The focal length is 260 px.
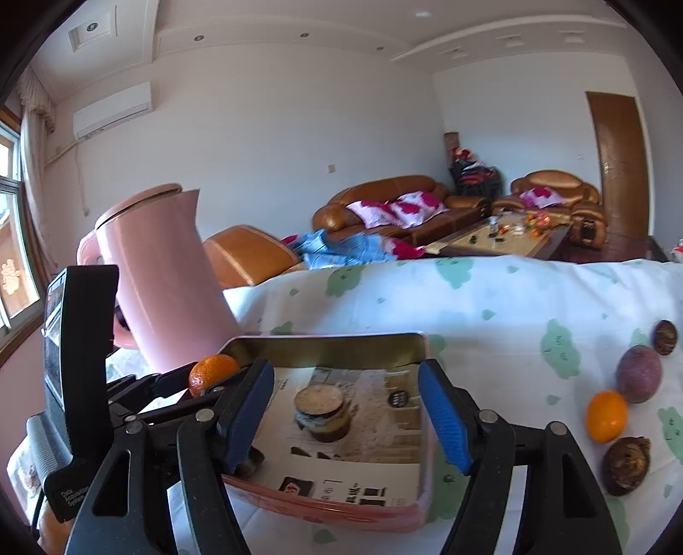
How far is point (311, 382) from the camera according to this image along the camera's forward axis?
0.244 meters

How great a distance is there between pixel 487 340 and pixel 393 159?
3.473 metres

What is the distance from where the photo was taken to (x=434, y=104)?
3424mm

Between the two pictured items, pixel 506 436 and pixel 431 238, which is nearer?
pixel 506 436

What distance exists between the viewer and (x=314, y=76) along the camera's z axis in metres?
2.263

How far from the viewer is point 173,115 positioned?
1586mm

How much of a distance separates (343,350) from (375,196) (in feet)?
8.820

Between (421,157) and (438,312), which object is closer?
(438,312)

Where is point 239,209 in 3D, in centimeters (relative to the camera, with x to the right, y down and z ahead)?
(-97.5, -78.5, 221.7)

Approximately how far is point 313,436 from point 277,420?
0.132 ft

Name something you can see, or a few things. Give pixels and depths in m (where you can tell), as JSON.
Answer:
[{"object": "purple fruit", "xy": [639, 374]}, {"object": "tabletop", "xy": [491, 307], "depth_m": 0.241}, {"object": "tray", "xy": [329, 342], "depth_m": 0.238}]

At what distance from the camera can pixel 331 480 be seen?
0.146 meters

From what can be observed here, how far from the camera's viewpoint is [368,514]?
9.1 cm

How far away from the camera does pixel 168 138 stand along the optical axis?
1637 mm

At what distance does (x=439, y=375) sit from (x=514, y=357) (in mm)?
169

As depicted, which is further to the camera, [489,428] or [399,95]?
[399,95]

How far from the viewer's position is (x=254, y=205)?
2295 millimetres

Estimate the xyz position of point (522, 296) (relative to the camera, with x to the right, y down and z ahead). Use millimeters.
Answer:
(185, 2, 229)
